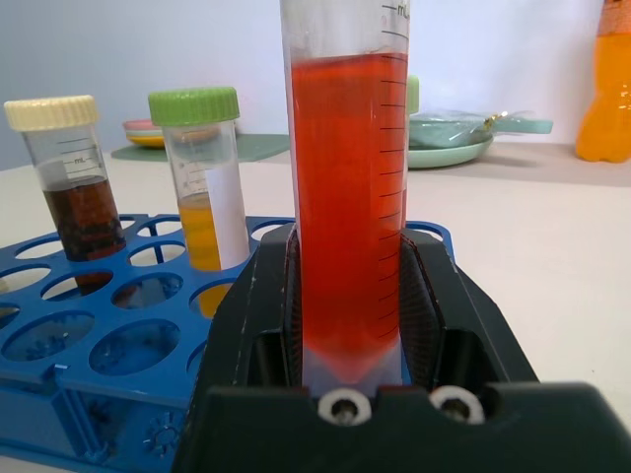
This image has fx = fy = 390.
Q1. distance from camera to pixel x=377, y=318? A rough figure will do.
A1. Around 97 millimeters

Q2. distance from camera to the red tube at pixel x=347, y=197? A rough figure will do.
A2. Around 88 millimeters

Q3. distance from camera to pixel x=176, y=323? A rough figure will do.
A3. Around 137 millimeters

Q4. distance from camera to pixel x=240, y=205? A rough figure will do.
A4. Around 172 millimeters

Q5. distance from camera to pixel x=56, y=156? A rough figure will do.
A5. Around 173 millimeters

